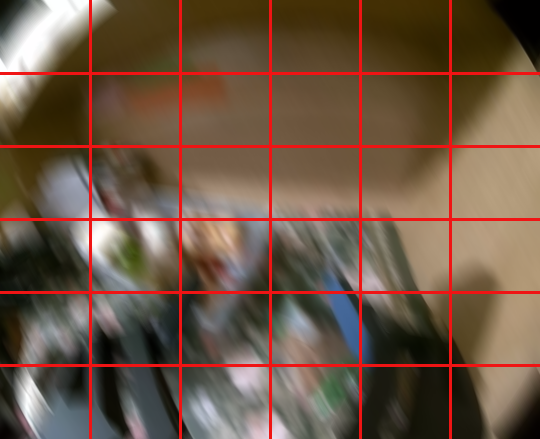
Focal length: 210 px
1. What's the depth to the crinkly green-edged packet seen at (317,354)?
Approx. 0.145 m.
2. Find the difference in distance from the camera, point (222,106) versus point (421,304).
Approx. 0.088 m.
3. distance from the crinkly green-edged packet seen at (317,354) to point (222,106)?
Approx. 0.352 m.
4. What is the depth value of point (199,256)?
Approx. 0.239 m.
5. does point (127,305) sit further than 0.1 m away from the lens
Yes.
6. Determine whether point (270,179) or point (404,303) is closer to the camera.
Point (404,303).
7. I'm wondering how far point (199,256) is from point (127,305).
Approx. 0.135 m.
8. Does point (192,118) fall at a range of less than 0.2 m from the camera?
No.
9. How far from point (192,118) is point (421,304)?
Approx. 0.459 m.
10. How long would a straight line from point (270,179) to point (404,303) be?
Approx. 0.290 m.
